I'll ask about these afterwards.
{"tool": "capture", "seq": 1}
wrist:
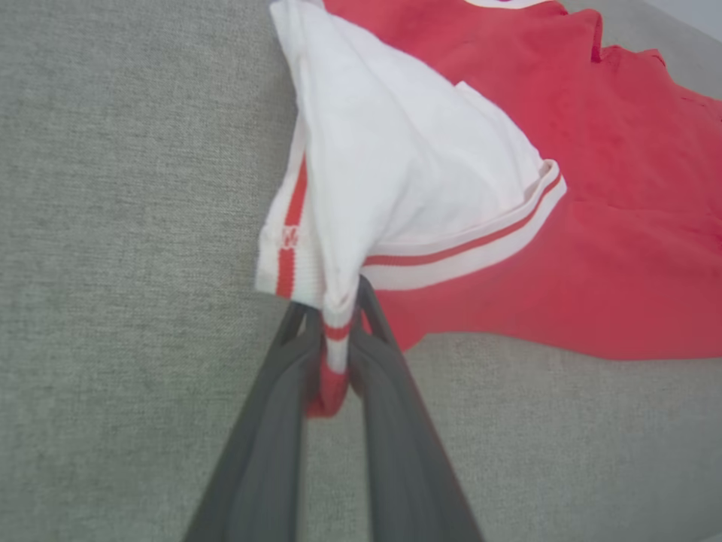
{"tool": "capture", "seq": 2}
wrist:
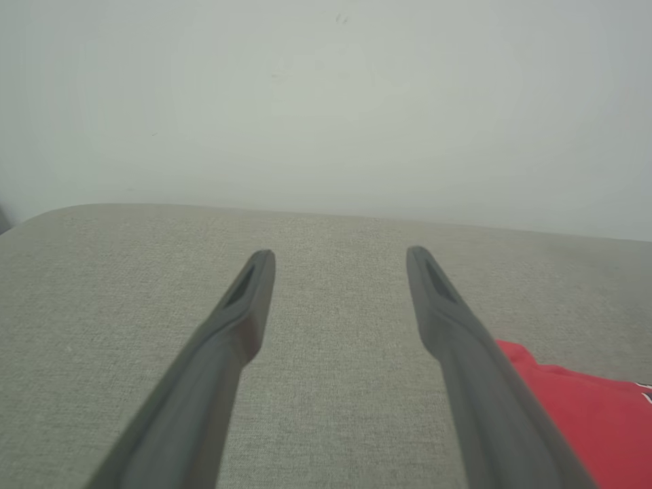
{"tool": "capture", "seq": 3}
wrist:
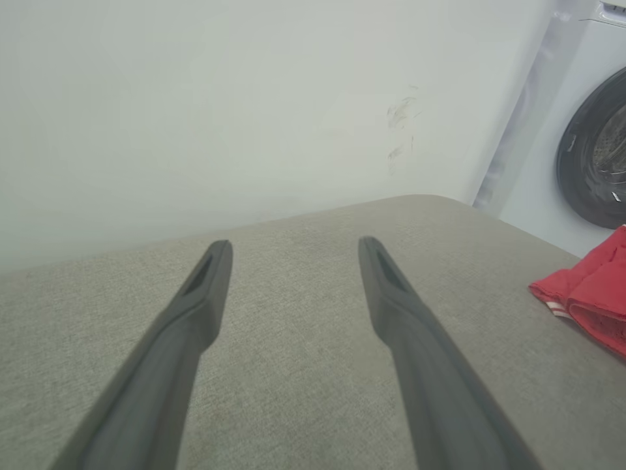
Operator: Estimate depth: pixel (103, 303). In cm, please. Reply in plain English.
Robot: Pixel (103, 303) sits 25.0 centimeters from the camera.
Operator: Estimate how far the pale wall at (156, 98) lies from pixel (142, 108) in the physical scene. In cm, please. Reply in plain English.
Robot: From pixel (142, 108) to the pale wall at (156, 98) it is 2.2 centimeters.
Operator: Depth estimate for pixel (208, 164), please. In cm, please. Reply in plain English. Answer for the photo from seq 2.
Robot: From where the picture was taken, pixel (208, 164) is about 65.6 centimeters away.
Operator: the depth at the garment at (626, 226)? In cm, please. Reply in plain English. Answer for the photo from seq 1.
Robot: The garment at (626, 226) lies at roughly 21.5 centimeters from the camera.
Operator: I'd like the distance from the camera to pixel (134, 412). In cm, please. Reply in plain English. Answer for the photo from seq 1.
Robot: Relative to the camera, pixel (134, 412) sits at a depth of 13.1 centimeters.
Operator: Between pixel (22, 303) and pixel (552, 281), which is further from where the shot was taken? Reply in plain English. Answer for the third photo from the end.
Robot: Measured from the camera, the farther of pixel (552, 281) and pixel (22, 303) is pixel (552, 281).
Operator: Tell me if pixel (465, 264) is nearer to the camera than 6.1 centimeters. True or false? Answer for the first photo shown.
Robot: False.
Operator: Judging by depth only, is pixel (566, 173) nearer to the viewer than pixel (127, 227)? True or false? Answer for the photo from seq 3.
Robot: False.
